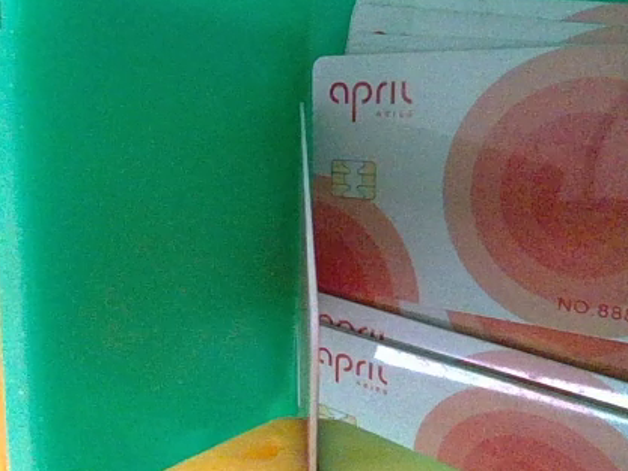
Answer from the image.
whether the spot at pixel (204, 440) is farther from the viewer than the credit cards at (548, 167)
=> yes
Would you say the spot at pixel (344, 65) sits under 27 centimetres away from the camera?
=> yes
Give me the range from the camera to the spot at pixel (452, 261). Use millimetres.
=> about 126 millimetres
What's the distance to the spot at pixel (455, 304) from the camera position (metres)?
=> about 0.127 metres
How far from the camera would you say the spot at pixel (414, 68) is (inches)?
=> about 4.8 inches
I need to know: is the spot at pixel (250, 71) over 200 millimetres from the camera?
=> no
